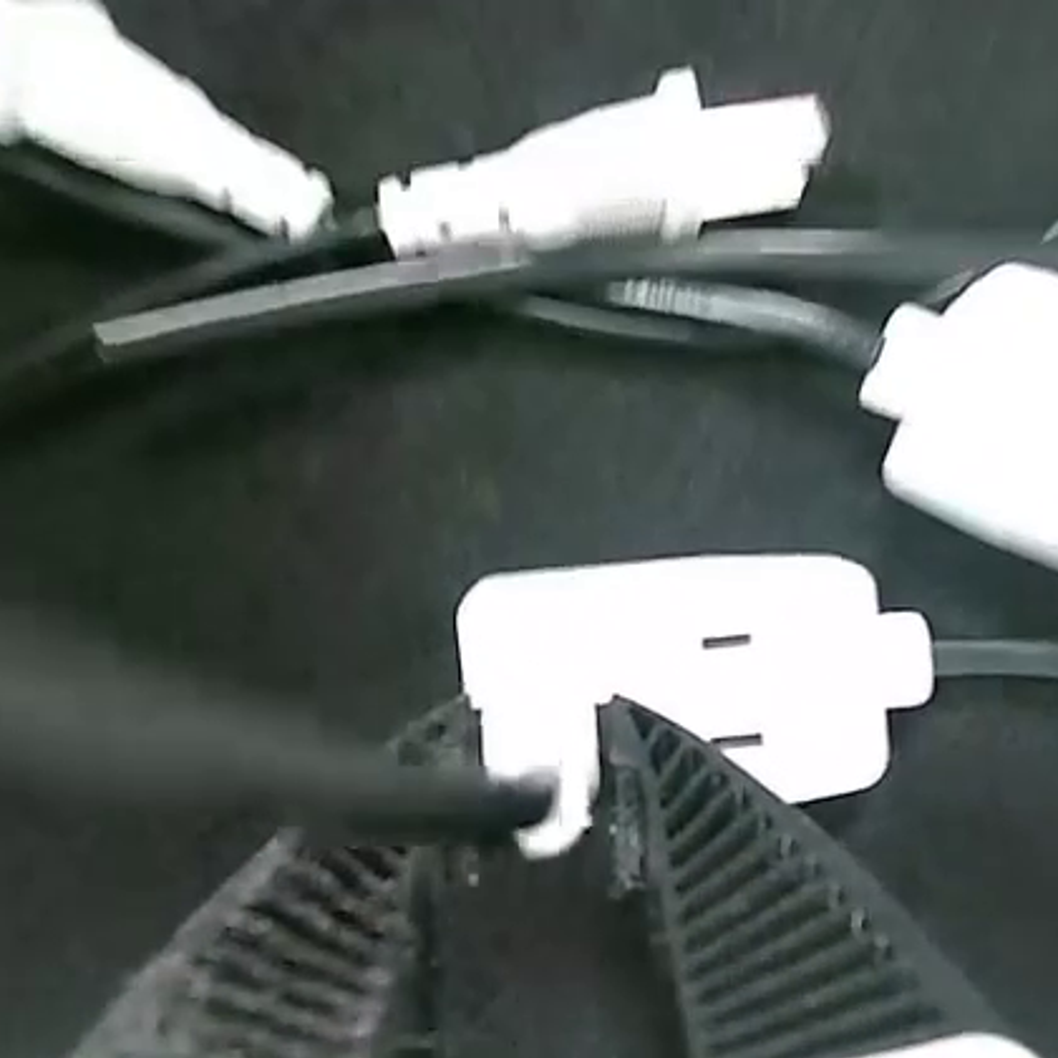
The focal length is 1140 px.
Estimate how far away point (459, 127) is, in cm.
14.9
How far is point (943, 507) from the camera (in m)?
0.141
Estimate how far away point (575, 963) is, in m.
0.149
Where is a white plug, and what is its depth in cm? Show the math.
Location: (658, 164)
Opposite edges: (389, 234), (822, 115)
Apparent span = √((822 − 389)² + (234 − 115)²) = 449 px
True span ≈ 5.4 cm
Depth = focal length × true span / apparent span = 1140 × 5.4 / 449 = 13.7 cm
